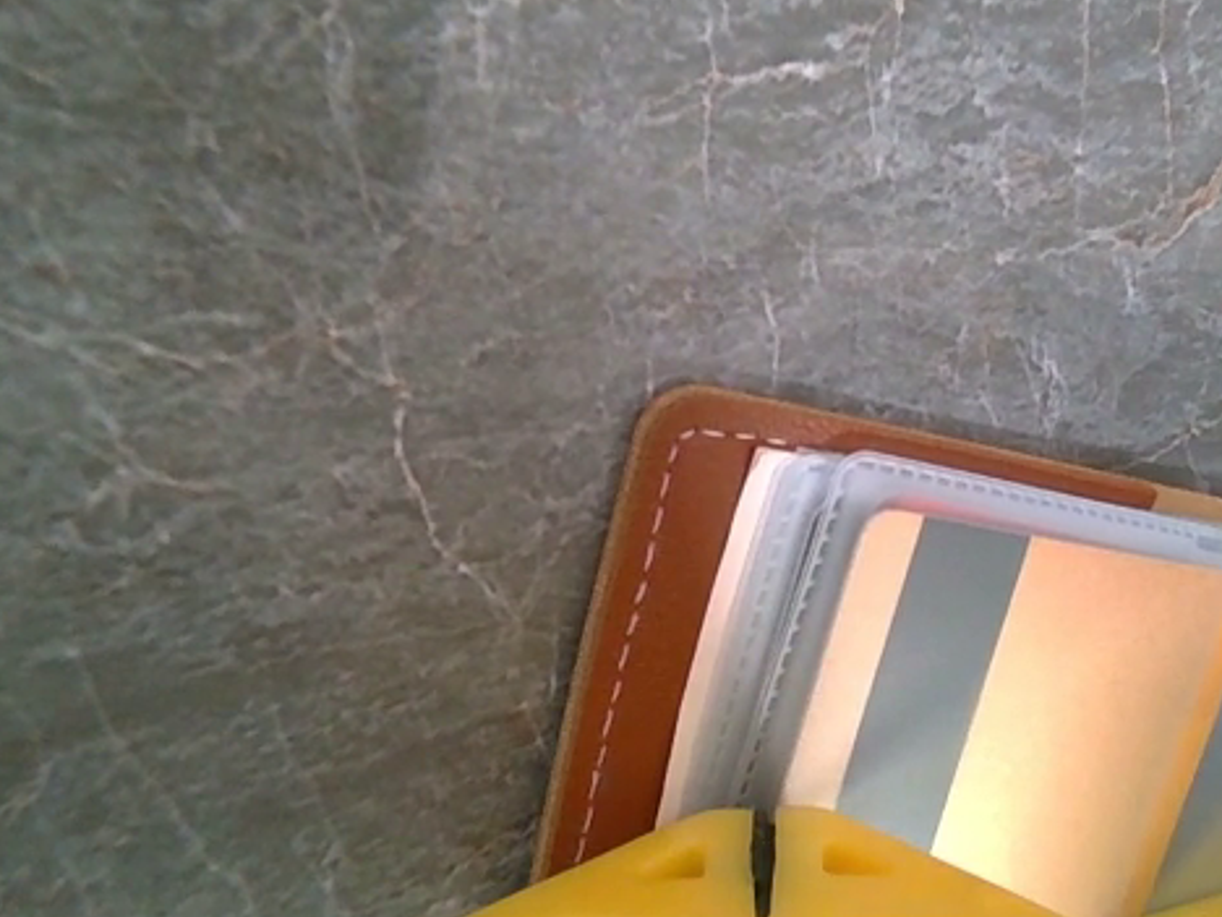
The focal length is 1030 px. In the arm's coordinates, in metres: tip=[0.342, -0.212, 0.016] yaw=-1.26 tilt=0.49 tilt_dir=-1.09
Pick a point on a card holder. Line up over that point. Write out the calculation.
Card holder: at (620, 638)
Spot straight below the gripper: (722, 812)
Gap right in the image ≈ -0.010 m
Gap up in the image ≈ 0.023 m
Image right, in the arm's axes = (cos(yaw), sin(yaw)) = (cos(-1.26), sin(-1.26)) = (0.306, -0.952)
Image up, in the arm's axes = (-sin(yaw), cos(yaw)) = (0.952, 0.306)
Move = gap right * image right + gap up * image up = -0.010 * (0.306, -0.952) + 0.023 * (0.952, 0.306) = (0.019, 0.017) m
Target = tip + move = (0.342, -0.212) + (0.019, 0.017) = (0.361, -0.195) m
Length of the move = sqrt(0.019^2 + 0.017^2) = 0.025 m
Lined up already (within 0.02 m)? 0.025 >= 0.02, so no
